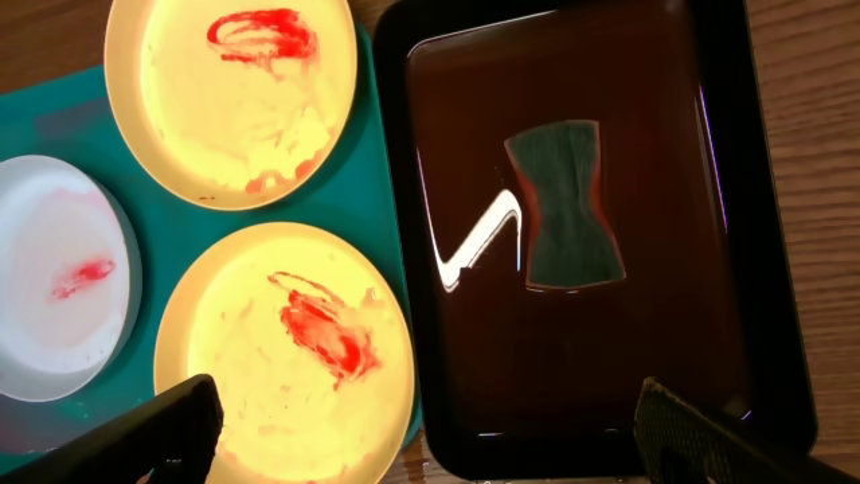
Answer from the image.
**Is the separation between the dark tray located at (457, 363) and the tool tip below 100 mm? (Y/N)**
N

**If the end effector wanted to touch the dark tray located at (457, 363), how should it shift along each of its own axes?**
19 mm to the right, 113 mm down, 146 mm forward

